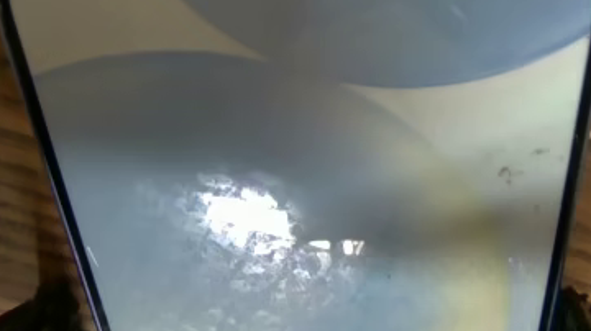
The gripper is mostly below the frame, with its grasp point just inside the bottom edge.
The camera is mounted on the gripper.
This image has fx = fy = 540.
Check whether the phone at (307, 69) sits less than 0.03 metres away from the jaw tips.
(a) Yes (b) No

(b)

